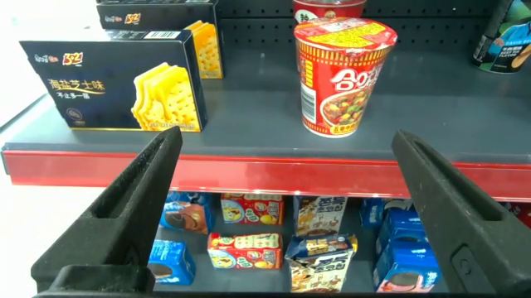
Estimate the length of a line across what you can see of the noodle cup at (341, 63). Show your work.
True size ≈ 12.4 cm
Edges: (332, 137), (347, 18)
Apparent size = √((347 - 332)² + (137 - 18)²) = 120 px
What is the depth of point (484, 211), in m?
0.083
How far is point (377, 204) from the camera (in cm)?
63.0
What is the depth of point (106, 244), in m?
0.070
